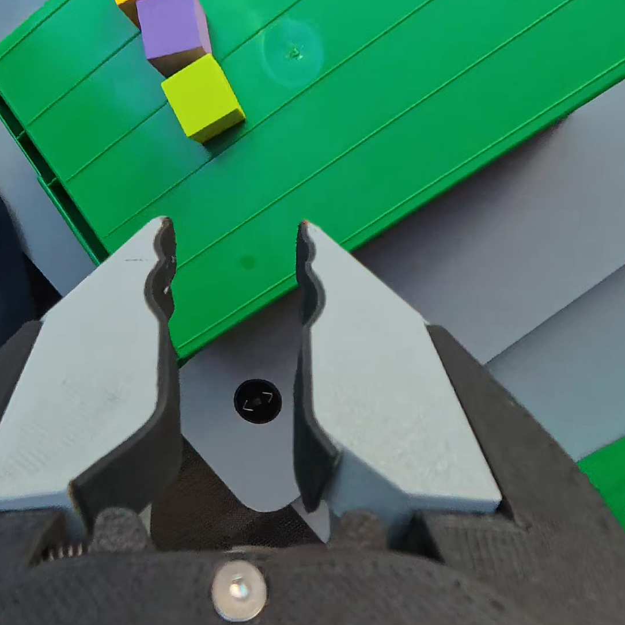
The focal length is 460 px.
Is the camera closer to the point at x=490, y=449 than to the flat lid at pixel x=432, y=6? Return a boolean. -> True
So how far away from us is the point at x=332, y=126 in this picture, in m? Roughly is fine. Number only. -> 0.21
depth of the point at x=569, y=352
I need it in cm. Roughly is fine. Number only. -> 41
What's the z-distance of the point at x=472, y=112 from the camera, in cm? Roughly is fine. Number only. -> 22
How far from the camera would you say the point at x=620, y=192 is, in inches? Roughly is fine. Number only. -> 13
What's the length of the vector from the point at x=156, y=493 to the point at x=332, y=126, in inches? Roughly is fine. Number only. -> 7
